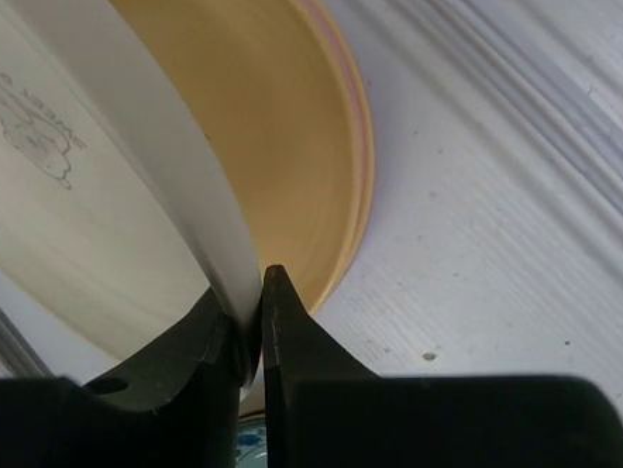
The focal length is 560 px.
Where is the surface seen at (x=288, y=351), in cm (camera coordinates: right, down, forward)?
(-0.4, 1.8, 8.8)

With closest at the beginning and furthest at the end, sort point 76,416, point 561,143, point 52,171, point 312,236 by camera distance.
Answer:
point 76,416 → point 52,171 → point 561,143 → point 312,236

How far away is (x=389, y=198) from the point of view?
0.260 meters

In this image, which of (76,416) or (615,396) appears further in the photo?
(615,396)

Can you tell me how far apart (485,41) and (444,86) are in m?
0.024

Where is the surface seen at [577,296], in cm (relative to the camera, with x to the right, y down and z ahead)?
(11.2, 2.6, 24.4)

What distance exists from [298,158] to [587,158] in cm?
12.1

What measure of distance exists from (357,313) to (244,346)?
18.8 cm

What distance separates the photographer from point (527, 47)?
227 mm

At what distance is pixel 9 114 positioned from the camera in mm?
153

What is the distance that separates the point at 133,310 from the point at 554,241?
17.4 cm

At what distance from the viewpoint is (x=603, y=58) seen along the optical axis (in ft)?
0.720

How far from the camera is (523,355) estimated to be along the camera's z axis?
258 millimetres

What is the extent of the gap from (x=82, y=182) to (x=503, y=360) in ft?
0.650

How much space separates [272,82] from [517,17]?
106mm

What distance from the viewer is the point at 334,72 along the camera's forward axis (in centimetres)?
22.3

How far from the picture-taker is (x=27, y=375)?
0.371 metres

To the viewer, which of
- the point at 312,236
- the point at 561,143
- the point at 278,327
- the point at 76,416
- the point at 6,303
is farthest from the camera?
the point at 6,303

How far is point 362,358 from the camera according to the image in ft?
0.932

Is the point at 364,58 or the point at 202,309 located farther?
the point at 364,58

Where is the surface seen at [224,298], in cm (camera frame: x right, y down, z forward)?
(-1.7, 1.2, 10.9)

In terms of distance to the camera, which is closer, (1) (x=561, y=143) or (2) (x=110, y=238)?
(2) (x=110, y=238)

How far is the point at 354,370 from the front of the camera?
0.080 m
